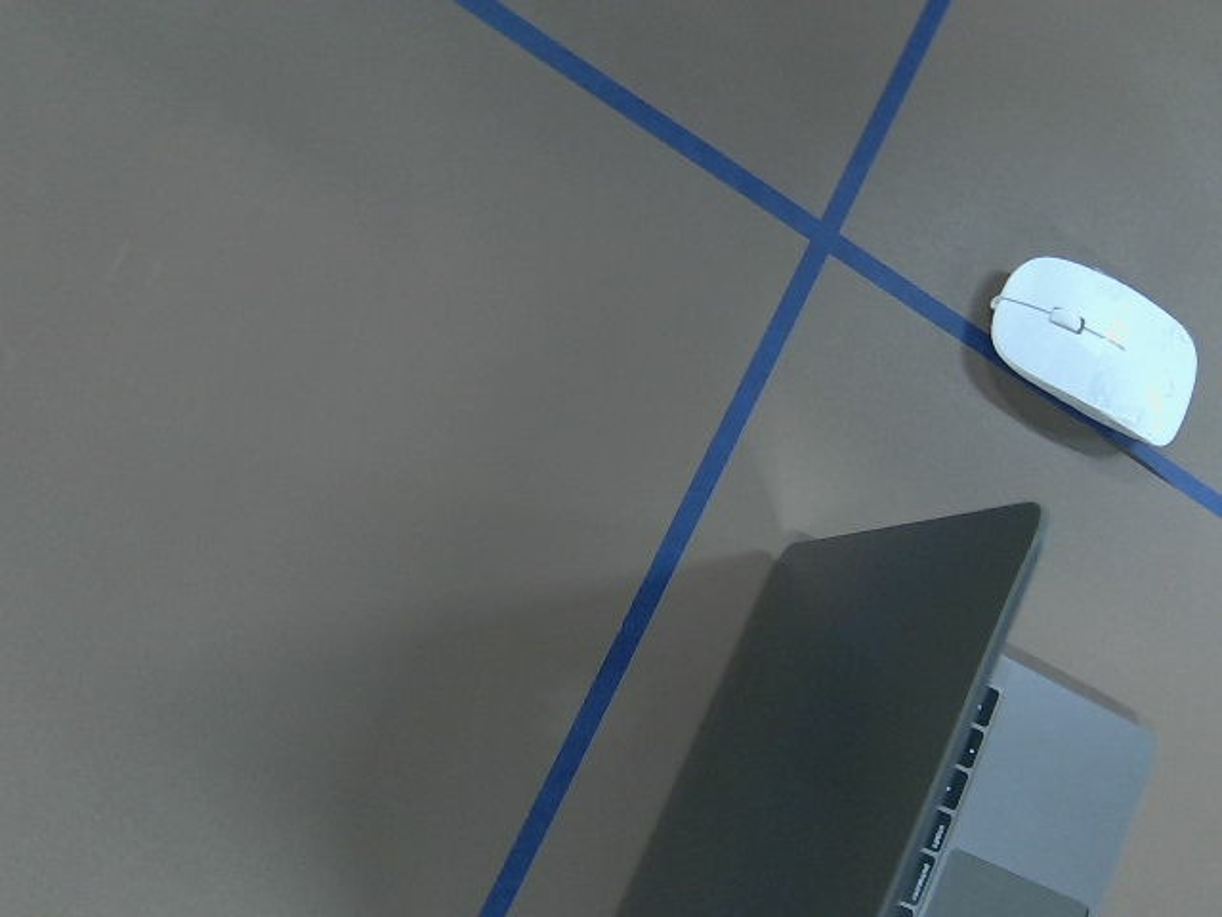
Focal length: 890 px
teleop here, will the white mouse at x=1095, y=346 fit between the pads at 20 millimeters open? no
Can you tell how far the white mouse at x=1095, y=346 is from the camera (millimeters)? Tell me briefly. The distance between the lens and the white mouse at x=1095, y=346 is 382 millimeters.
